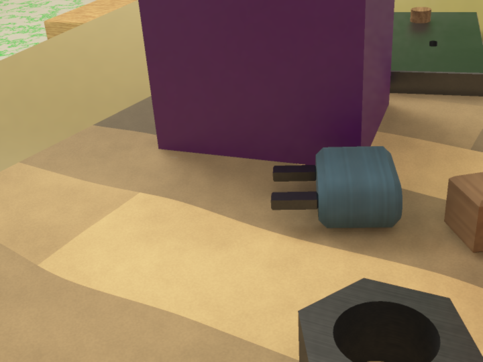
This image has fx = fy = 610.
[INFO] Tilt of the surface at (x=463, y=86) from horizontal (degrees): 90°
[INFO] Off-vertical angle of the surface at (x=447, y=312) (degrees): 90°
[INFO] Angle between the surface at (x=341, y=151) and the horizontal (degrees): 1°
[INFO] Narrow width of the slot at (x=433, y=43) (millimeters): 5 millimetres
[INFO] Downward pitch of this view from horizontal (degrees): 28°
